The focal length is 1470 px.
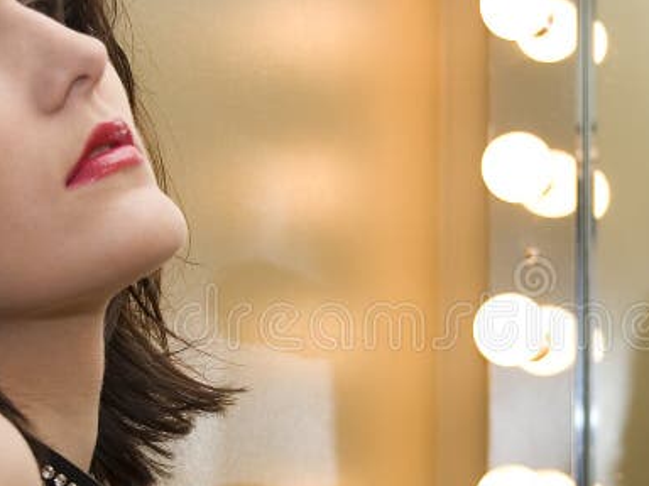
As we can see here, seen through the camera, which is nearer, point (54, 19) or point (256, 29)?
point (54, 19)

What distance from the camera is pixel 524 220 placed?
1.50 metres

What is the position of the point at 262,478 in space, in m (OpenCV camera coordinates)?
(-0.05, 0.20, 1.24)

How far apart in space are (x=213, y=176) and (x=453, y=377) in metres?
0.44

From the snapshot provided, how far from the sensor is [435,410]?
5.00 feet

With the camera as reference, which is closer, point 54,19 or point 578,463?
point 54,19

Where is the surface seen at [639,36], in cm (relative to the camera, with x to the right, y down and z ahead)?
(32, -21, 150)

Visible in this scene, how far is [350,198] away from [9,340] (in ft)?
2.30

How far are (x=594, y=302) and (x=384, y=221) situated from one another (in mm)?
226

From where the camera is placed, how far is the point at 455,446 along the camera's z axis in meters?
1.51

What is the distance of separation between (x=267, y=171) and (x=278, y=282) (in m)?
0.10

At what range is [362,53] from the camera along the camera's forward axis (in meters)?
1.43

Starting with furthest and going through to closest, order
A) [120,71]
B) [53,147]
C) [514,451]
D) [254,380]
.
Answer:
[514,451] > [254,380] > [120,71] > [53,147]

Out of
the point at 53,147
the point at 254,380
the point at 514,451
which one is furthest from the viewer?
the point at 514,451

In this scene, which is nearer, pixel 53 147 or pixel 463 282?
pixel 53 147

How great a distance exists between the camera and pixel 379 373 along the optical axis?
1.43 metres

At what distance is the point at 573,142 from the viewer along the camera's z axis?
1.47 metres

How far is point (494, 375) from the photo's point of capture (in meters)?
1.49

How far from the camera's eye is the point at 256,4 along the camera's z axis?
50.2 inches

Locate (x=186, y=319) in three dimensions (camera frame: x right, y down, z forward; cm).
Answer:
(-11, 6, 117)

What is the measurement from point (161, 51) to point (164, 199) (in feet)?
1.44

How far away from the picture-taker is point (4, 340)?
72 centimetres

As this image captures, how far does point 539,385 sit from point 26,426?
831 mm
